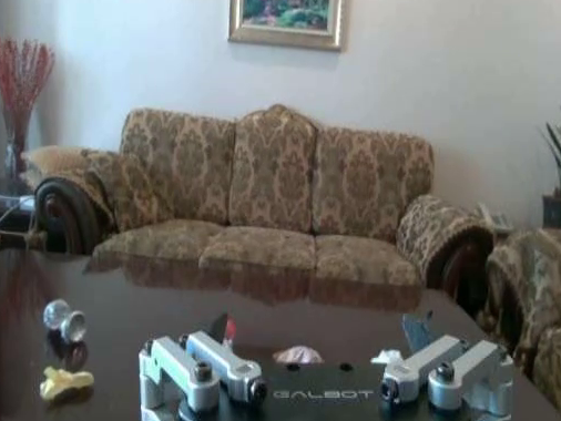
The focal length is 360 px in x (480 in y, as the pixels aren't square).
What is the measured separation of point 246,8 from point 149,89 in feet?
2.758

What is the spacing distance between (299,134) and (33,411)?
1912mm

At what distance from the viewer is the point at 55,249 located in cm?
193.2

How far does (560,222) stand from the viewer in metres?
2.267

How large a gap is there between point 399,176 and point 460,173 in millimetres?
619

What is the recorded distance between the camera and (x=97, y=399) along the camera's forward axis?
0.702 metres

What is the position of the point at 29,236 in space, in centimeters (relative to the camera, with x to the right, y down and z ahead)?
(-128.2, 9.9, 188.1)

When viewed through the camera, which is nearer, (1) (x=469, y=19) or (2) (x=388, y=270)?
(2) (x=388, y=270)

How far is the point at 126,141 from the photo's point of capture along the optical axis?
240.6 centimetres

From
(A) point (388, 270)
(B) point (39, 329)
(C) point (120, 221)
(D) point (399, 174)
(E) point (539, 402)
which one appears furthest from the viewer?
(D) point (399, 174)

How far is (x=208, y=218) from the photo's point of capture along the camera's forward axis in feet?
7.714

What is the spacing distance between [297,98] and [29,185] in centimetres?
183.7

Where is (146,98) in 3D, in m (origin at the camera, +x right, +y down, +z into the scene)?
(-0.980, -0.623, 2.680)

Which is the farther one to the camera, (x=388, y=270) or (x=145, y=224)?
(x=145, y=224)

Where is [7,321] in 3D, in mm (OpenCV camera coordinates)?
(-695, 213, 941)

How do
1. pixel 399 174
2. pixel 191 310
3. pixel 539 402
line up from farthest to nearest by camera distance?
pixel 399 174 → pixel 191 310 → pixel 539 402

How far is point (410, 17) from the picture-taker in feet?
8.127

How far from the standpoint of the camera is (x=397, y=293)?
1.307 metres

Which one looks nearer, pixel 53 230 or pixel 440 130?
pixel 53 230

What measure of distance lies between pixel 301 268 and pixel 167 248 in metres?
0.665

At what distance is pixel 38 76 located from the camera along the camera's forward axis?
2633 millimetres

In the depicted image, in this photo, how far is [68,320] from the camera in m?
0.845

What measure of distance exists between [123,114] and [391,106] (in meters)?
1.968
